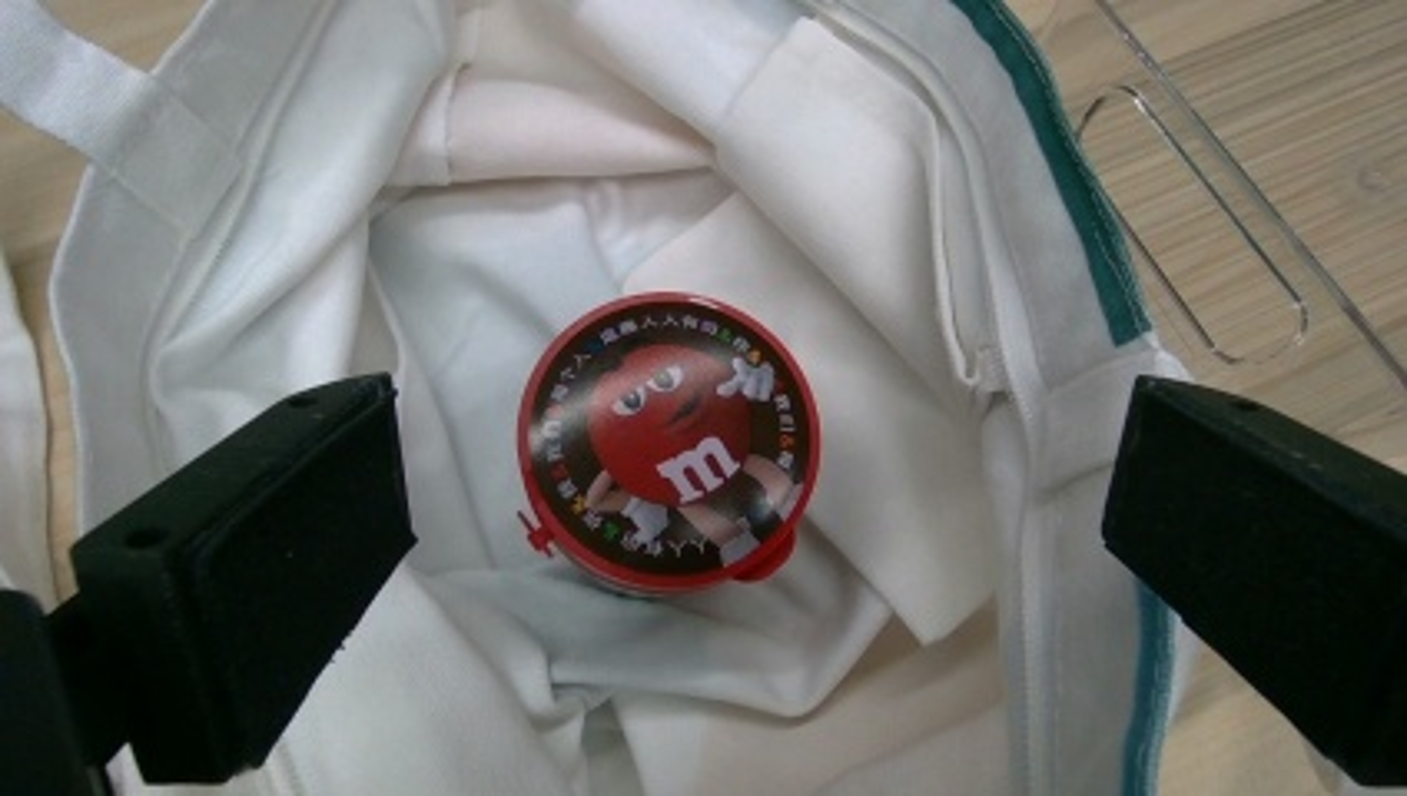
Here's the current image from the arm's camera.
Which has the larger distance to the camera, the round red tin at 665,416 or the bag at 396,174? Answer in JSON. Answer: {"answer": "bag"}
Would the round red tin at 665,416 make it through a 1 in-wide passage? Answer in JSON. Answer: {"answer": false}
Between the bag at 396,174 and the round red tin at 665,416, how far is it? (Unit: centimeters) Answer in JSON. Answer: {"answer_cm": 14.4}
